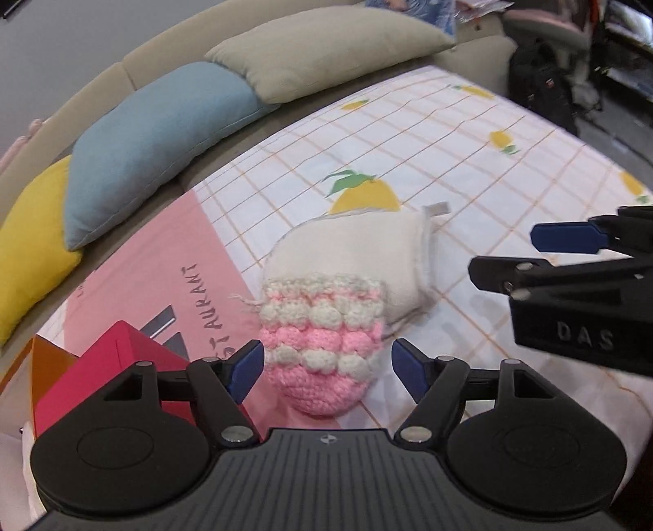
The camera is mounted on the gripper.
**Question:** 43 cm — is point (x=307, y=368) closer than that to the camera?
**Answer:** yes

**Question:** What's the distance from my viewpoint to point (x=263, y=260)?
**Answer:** approx. 29.2 cm

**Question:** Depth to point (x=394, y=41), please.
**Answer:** approx. 43.8 cm

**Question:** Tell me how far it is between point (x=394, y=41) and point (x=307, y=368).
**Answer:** approx. 57.2 cm

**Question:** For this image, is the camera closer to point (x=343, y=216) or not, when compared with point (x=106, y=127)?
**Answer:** yes

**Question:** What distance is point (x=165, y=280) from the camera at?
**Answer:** approx. 31.5 cm

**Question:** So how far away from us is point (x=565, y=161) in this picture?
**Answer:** approx. 26.1 cm

